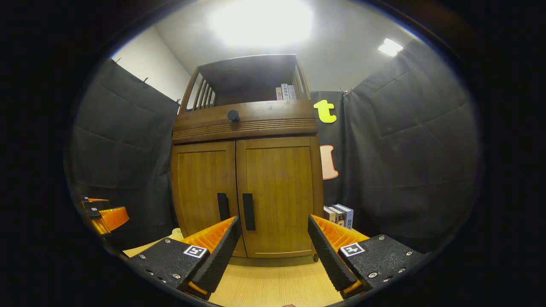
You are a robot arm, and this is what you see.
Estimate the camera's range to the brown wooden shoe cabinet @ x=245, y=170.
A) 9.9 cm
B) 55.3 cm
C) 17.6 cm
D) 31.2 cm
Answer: D
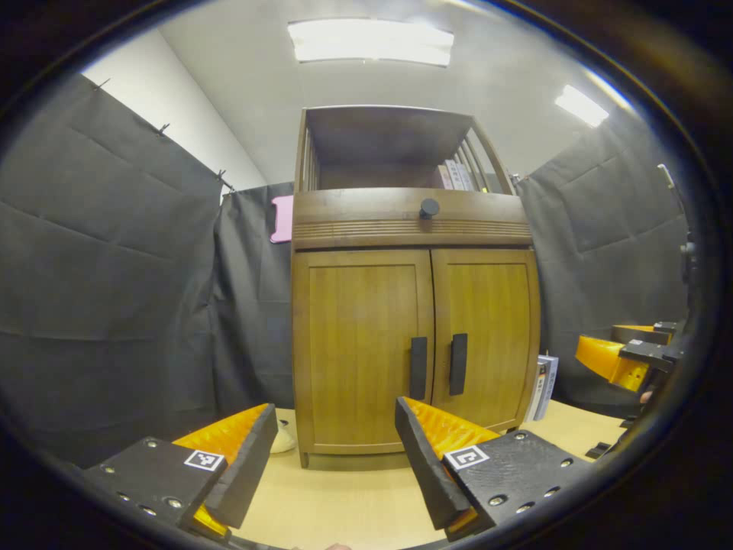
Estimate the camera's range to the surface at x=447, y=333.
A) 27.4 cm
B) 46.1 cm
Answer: A
